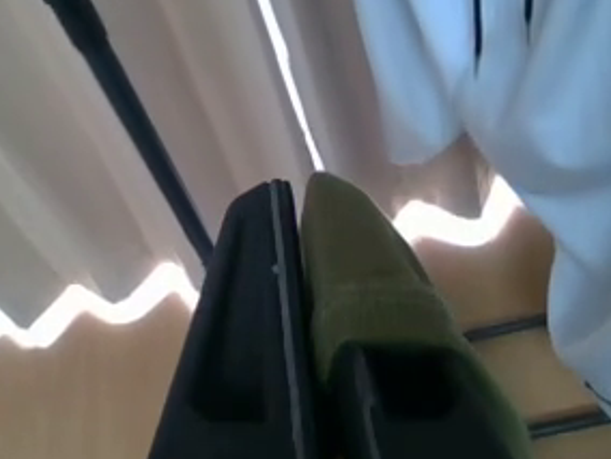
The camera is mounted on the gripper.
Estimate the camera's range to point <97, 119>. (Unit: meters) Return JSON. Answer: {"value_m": 0.97}
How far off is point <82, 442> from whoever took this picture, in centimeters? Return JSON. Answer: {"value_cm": 115}
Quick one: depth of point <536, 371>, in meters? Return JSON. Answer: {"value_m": 1.05}
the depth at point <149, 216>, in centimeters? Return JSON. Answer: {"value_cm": 115}
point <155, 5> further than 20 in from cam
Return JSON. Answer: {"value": true}
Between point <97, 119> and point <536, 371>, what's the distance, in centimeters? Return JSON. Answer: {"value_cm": 73}
